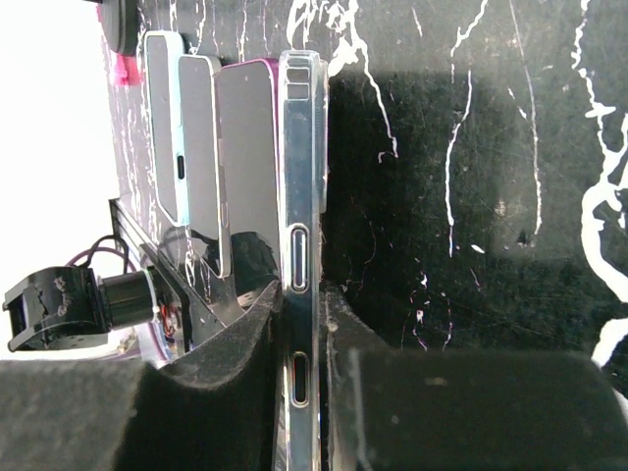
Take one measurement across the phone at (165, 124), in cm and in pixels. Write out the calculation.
Physical size: about 15.3 cm
Endpoints: (164, 31), (167, 217)
Size in the image = sqrt((167 - 164)^2 + (217 - 31)^2) = 186 px
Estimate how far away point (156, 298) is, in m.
0.489
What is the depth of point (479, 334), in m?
0.129
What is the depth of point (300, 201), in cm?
11.3
